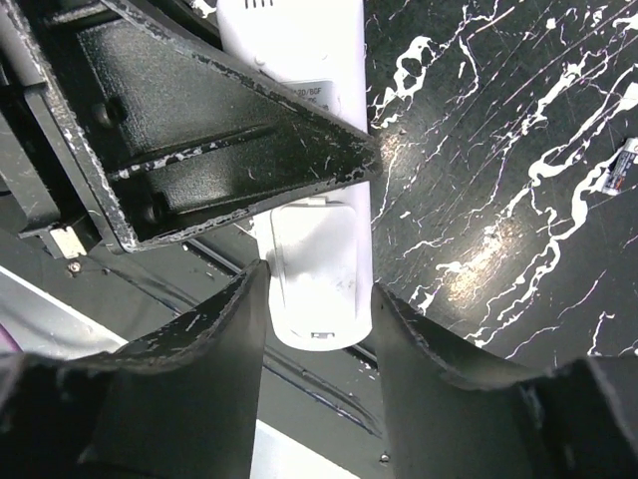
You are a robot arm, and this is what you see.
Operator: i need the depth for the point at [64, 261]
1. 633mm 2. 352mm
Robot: 2
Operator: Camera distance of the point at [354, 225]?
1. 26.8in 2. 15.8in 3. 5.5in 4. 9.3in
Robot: 3
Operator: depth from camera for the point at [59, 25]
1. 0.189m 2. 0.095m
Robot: 2
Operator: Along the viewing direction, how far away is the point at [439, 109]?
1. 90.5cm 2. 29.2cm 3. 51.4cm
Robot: 2
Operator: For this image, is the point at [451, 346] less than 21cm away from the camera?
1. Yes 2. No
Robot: 1
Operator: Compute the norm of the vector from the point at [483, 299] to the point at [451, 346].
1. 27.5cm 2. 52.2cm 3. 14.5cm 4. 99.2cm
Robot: 1
